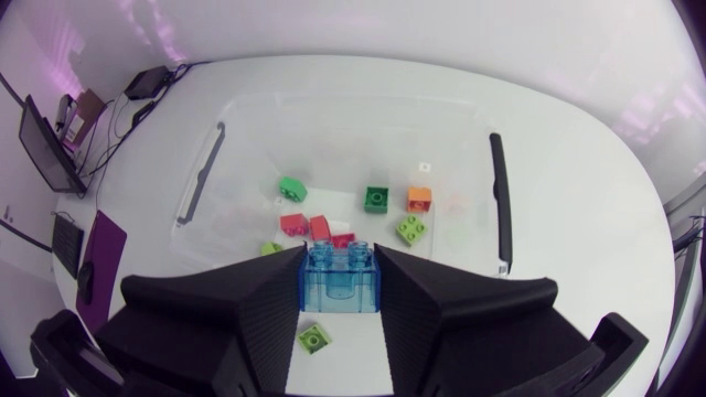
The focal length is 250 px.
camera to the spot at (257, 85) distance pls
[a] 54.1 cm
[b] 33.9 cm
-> a
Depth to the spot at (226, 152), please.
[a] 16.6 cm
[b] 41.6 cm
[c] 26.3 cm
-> c
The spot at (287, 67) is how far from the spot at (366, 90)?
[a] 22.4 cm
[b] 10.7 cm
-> a
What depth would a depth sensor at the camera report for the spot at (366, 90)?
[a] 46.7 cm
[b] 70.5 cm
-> a
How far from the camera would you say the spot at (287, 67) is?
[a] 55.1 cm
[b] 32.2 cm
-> a
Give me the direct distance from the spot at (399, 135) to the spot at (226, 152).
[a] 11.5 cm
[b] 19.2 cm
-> b
